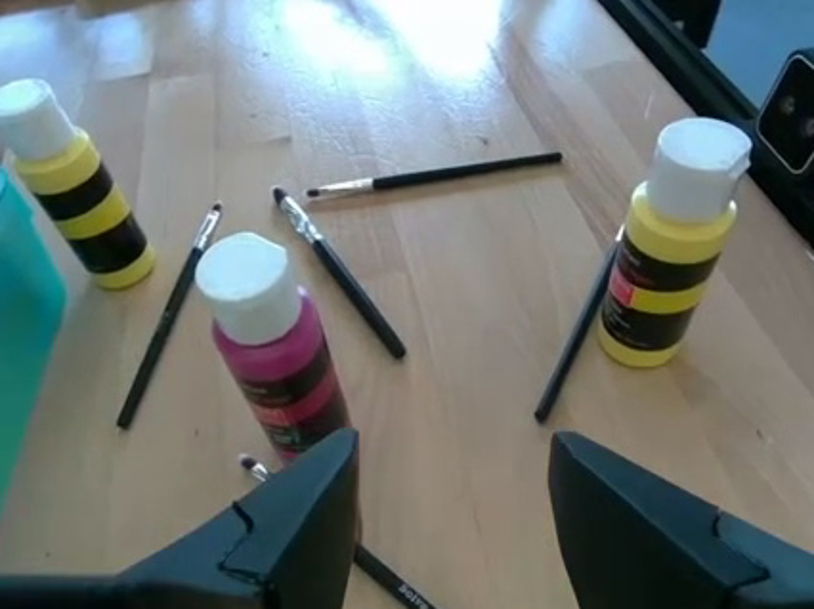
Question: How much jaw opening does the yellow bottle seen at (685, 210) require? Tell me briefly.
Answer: 3 centimetres

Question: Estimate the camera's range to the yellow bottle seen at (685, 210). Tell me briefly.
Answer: Around 20 centimetres.

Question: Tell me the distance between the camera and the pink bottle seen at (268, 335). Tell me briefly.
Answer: 18 centimetres, roughly.

